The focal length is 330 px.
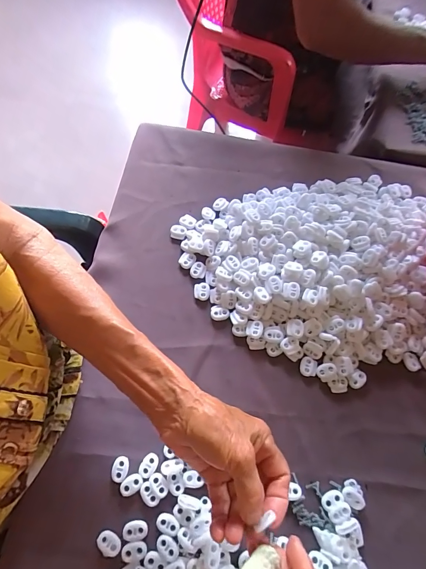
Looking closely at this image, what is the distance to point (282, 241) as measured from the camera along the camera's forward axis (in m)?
0.410

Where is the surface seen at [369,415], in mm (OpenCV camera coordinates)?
(173, 145, 366)

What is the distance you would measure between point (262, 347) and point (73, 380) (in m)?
0.209

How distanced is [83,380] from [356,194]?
1.377 ft

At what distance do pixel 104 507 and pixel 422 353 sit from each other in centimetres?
37.7

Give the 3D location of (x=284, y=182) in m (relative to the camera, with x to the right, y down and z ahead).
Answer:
(0.103, -0.146, 0.473)

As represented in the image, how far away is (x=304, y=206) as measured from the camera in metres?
0.437

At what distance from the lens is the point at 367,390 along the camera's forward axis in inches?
14.71

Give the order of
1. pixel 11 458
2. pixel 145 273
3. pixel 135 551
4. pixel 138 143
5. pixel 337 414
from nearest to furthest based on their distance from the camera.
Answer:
pixel 11 458, pixel 135 551, pixel 337 414, pixel 145 273, pixel 138 143

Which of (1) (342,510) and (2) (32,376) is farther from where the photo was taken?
(1) (342,510)

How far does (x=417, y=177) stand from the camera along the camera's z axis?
487 mm

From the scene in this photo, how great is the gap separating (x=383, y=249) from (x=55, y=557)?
46.7 cm

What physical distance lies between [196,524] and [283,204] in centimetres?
37.2

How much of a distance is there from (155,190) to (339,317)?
0.975ft

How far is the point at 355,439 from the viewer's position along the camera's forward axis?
14.00 inches

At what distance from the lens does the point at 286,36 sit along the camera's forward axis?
1.993 ft

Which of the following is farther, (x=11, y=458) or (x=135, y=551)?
(x=135, y=551)

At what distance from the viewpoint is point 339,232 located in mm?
413

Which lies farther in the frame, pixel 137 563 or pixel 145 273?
pixel 145 273

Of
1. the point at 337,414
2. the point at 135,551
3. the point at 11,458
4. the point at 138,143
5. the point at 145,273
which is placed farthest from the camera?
the point at 138,143

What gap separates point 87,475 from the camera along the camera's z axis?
328 mm

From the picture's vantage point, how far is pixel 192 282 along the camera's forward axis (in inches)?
16.33

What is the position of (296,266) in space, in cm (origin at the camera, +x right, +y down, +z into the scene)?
(9.7, -2.1, 38.8)
